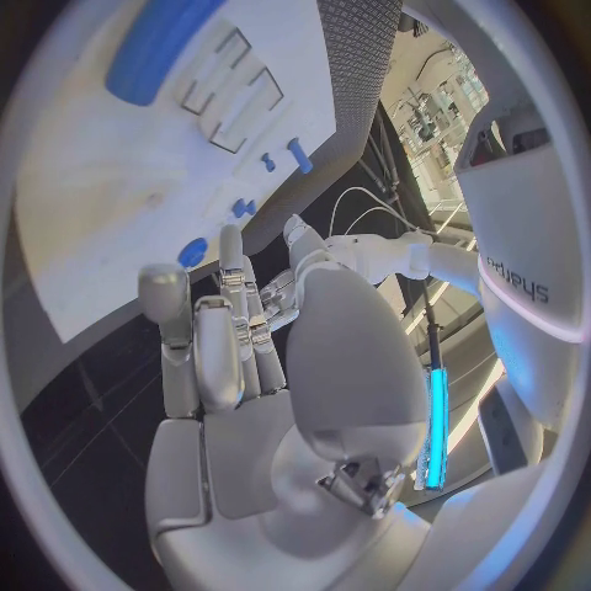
**Tell me the distance from the camera to the spot at x=358, y=129.**
0.307 m

**Tell me the distance from the camera to the spot at x=159, y=176.**
0.107 m

**Tell me the distance from the camera to the spot at x=153, y=240.**
0.163 m

**Tell me the distance from the camera to the spot at x=211, y=176.**
0.164 m

